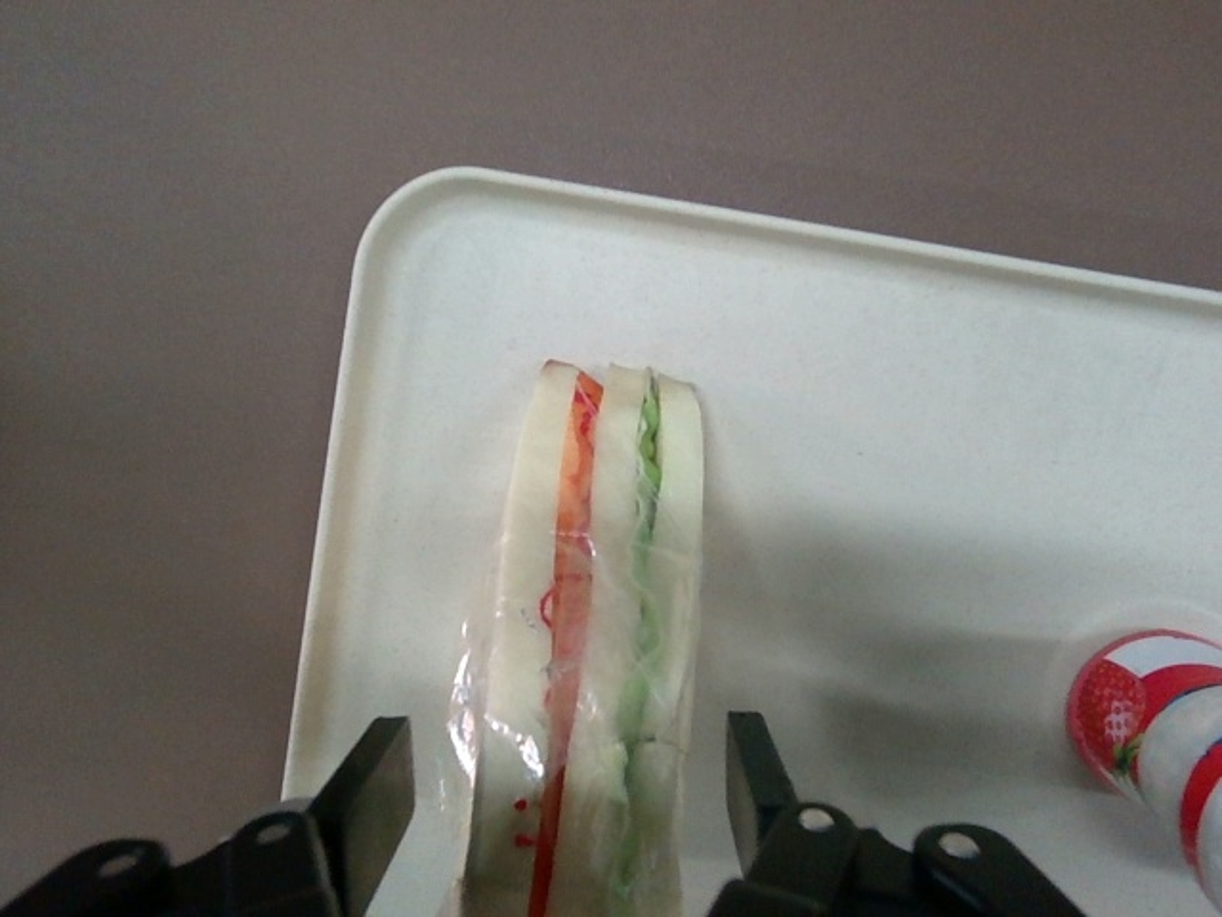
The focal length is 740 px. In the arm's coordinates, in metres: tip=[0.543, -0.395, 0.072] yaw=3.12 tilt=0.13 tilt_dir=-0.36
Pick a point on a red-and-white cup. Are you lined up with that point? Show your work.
Red-and-white cup: at (1148, 726)
Where the gripper would land: (561, 706)
Offset right in the picture ≈ 0.143 m
Offset up in the picture ≈ -0.018 m
Picture right, in the arm's axes = (cos(yaw), sin(yaw)) = (cos(3.12), sin(3.12)) = (-1.000, 0.022)
Picture up, in the arm's axes = (-sin(yaw), cos(yaw)) = (-0.022, -1.000)
Move = offset right × picture right + offset up × picture up = 0.143 × (-1.000, 0.022) + (-0.018) × (-0.022, -1.000) = (-0.143, 0.021) m
New position = tip + move = (0.543, -0.395) + (-0.143, 0.021) = (0.400, -0.374) m
Length of the move = √((-0.143)² + 0.021²) = 0.145 m
Lined up (within 0.02 m)? 0.145 ≥ 0.02, so no
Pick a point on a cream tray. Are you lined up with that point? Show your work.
Cream tray: at (917, 440)
Where the gripper would land: (561, 706)
Offset right in the picture ≈ 0.093 m
Offset up in the picture ≈ 0.053 m
Picture right, in the arm's axes = (cos(yaw), sin(yaw)) = (cos(3.12), sin(3.12)) = (-1.000, 0.022)
Picture up, in the arm's axes = (-sin(yaw), cos(yaw)) = (-0.022, -1.000)
Move = offset right × picture right + offset up × picture up = 0.093 × (-1.000, 0.022) + 0.053 × (-0.022, -1.000) = (-0.094, -0.051) m
New position = tip + move = (0.543, -0.395) + (-0.094, -0.051) = (0.449, -0.446) m
Length of the move = √((-0.094)² + (-0.051)²) = 0.107 m
Lined up (within 0.02 m)? 0.107 ≥ 0.02, so no
